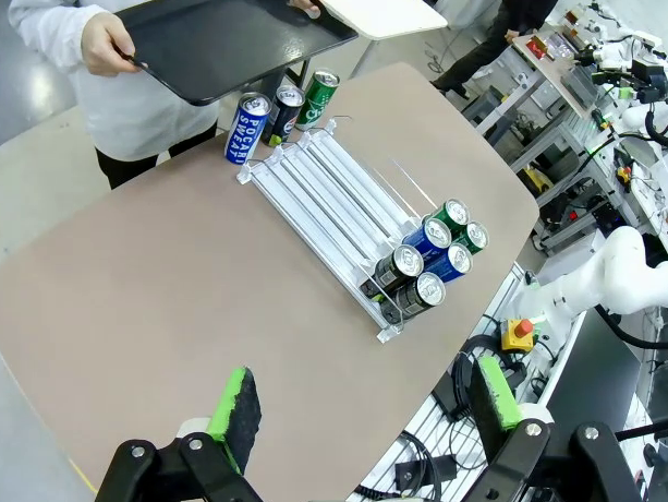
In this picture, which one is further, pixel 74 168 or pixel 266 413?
pixel 74 168

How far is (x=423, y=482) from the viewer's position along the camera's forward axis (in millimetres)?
696

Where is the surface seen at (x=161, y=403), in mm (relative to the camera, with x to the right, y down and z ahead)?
(-232, 204, 471)

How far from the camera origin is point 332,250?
2.208ft

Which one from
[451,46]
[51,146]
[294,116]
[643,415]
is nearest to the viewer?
[294,116]

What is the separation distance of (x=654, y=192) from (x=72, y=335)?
2626 mm

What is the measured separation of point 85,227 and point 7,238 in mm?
1121

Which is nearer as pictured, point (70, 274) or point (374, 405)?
point (70, 274)

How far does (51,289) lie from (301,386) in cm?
39.7

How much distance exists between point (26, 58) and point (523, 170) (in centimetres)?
313.7

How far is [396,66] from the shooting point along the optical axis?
103.2cm

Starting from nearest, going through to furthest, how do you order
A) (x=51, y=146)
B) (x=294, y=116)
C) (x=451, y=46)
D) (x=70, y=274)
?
(x=70, y=274) < (x=294, y=116) < (x=51, y=146) < (x=451, y=46)

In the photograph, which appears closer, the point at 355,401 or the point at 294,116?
the point at 355,401

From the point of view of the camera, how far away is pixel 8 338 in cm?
40.6

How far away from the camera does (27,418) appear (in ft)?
2.953

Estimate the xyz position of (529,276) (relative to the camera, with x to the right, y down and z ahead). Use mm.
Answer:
(584, 74, 1086)

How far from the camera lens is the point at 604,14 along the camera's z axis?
2.451m

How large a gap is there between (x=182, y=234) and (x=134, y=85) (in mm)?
285

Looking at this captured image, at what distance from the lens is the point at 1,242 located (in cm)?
115.9

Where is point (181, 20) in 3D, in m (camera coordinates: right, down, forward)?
(-0.242, -0.368, 0.523)

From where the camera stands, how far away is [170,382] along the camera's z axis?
0.489m

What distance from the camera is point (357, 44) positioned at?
104.64 inches

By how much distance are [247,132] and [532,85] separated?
6.372 ft
